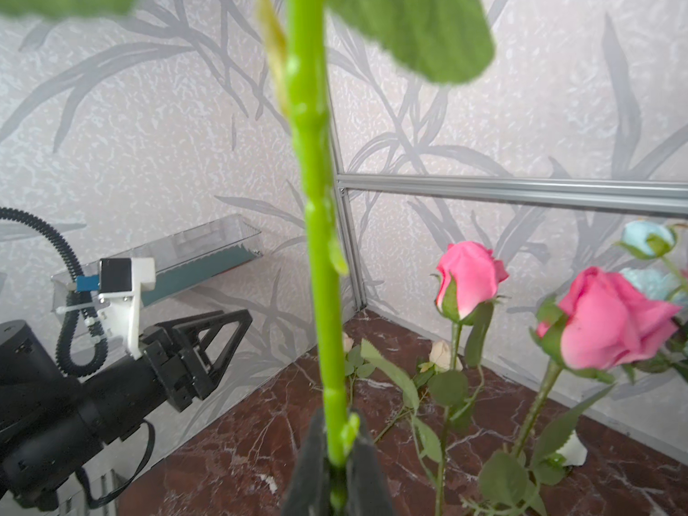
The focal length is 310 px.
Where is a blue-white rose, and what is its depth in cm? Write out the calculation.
Location: (651, 239)
Opposite edges: (648, 221), (648, 258)
Apparent size = 258 − 221 = 37 px
Real size ≈ 2.8 cm
Depth = focal length × real size / apparent size = 310 × 2.8 / 37 = 23.5 cm
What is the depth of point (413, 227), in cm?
75.5
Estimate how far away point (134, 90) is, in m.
0.570
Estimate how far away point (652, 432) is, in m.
0.511
